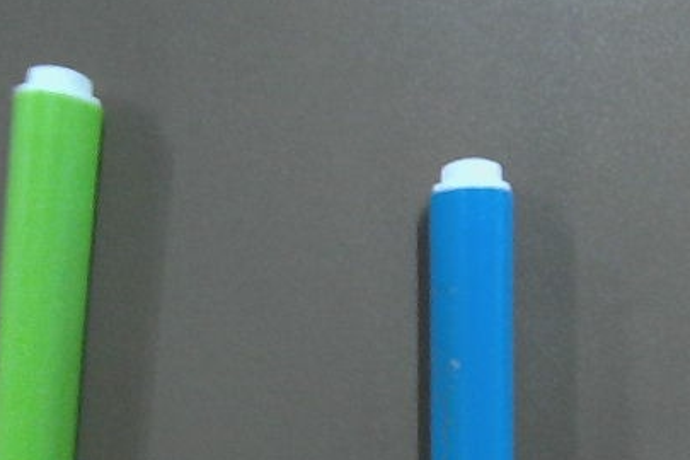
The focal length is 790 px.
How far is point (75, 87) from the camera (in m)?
0.140
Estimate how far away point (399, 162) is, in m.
0.152
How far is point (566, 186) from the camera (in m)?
0.152
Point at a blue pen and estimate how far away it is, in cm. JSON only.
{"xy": [474, 200], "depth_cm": 12.9}
